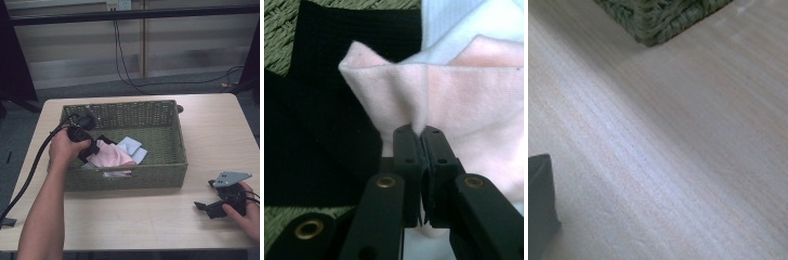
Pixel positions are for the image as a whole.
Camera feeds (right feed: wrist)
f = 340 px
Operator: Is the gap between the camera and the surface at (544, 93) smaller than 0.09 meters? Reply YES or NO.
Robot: NO.
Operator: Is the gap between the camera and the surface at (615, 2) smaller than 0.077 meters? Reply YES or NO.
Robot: NO.
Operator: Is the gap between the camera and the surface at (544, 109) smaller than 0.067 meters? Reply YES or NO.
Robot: NO.
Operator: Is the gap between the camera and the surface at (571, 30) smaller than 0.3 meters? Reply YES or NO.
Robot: YES.
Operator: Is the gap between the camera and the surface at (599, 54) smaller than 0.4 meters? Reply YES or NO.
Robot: YES.
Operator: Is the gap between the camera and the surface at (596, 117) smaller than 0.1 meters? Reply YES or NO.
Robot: NO.
